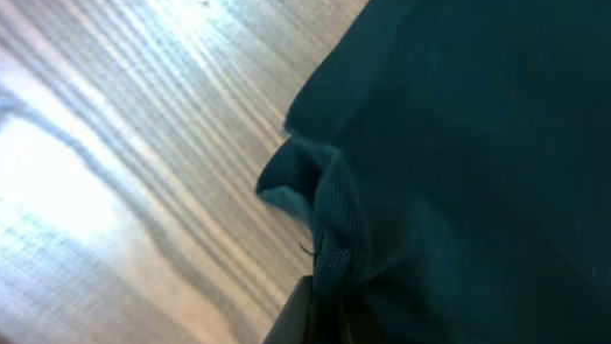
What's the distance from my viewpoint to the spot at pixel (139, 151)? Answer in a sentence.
The spot at pixel (139, 151) appears at a camera distance of 25 centimetres.
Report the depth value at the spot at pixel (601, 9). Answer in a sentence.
Relative to the camera, the spot at pixel (601, 9) sits at a depth of 26 centimetres.
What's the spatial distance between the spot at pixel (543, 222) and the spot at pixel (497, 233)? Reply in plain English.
Straight-line distance, the spot at pixel (543, 222) to the spot at pixel (497, 233): 4 centimetres.
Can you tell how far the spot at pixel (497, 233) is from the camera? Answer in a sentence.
Measured from the camera, the spot at pixel (497, 233) is 28 centimetres away.
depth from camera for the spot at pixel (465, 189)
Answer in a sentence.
The spot at pixel (465, 189) sits 27 centimetres from the camera.
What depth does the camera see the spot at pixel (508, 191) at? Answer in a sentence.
From the viewpoint of this photo, the spot at pixel (508, 191) is 28 centimetres away.
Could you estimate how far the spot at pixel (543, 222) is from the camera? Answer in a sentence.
The range from the camera to the spot at pixel (543, 222) is 28 centimetres.
